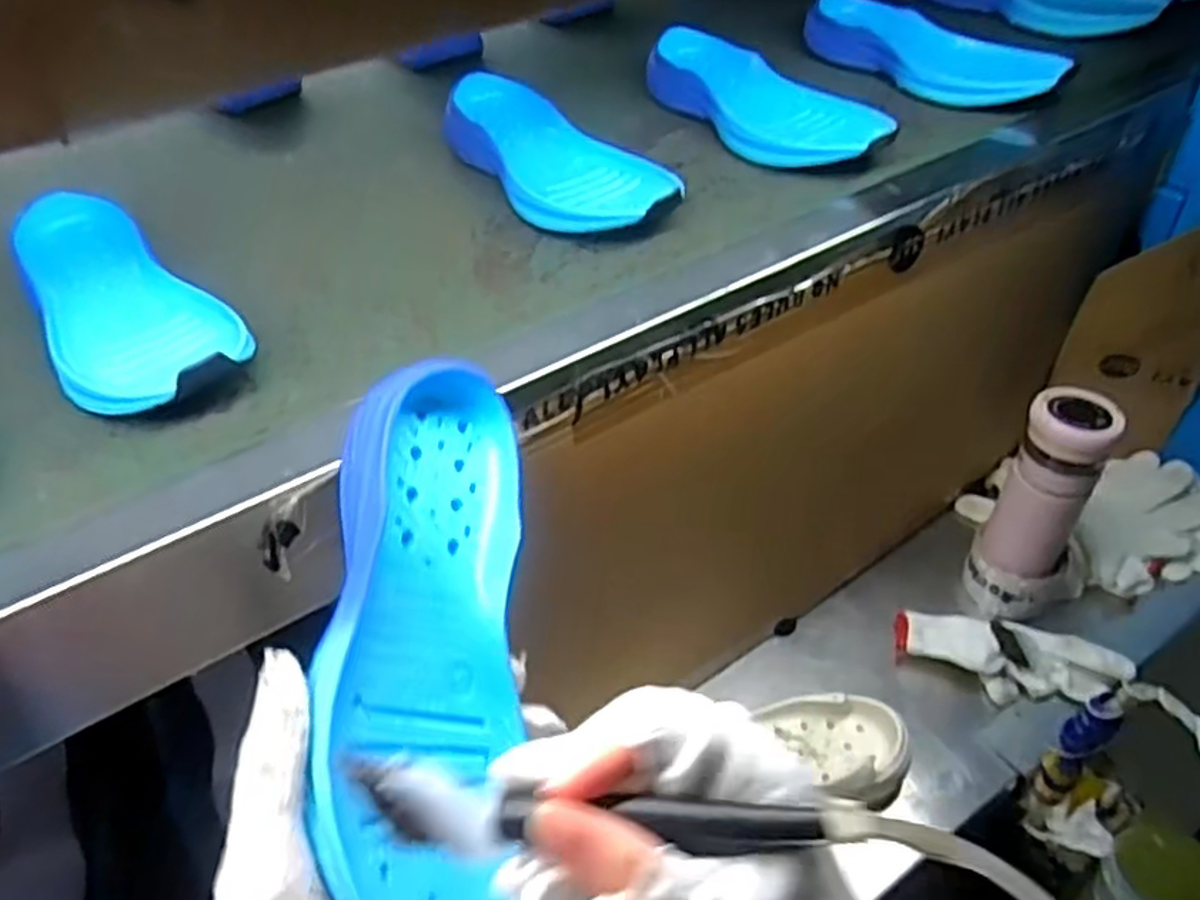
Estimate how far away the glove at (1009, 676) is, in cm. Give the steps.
Edge pixels: (893, 640), (1136, 674)
True size ≈ 21.7 cm
Size in the image = √((1136 - 893)² + (674 - 640)²) = 245 px
Focal length ≈ 860 px
Depth = focal length · true size / size in the image = 860 · 21.7 / 245 = 76.2 cm
